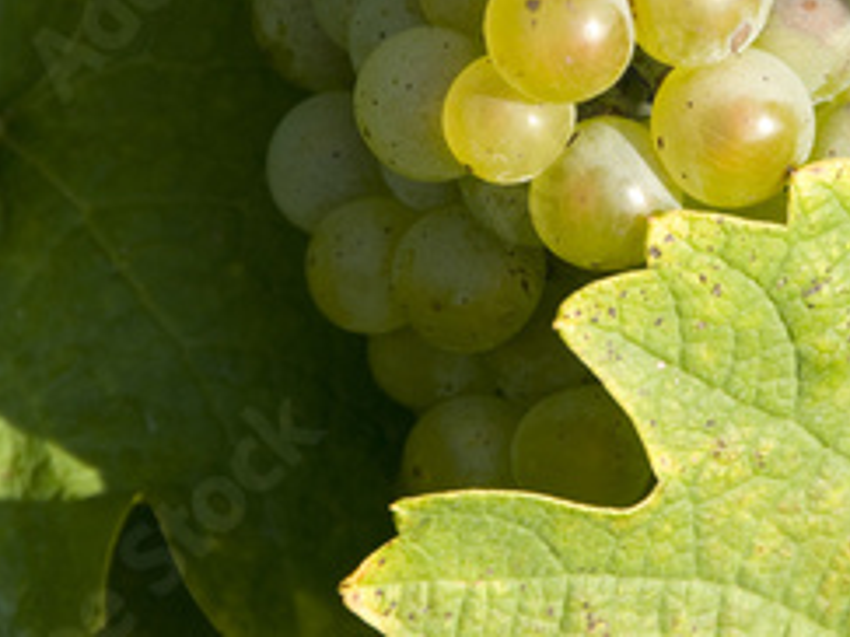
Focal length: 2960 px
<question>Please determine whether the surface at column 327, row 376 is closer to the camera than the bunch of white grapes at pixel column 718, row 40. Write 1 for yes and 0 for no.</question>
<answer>0</answer>
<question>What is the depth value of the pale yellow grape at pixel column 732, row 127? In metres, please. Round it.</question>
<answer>0.25 metres</answer>
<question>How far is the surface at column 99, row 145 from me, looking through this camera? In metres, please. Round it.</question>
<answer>0.31 metres</answer>
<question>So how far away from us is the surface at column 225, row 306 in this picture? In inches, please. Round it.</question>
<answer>12 inches</answer>
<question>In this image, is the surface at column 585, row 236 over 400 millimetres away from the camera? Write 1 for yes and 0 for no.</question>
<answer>0</answer>
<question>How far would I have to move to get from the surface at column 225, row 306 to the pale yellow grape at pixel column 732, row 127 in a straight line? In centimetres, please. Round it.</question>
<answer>8 centimetres</answer>
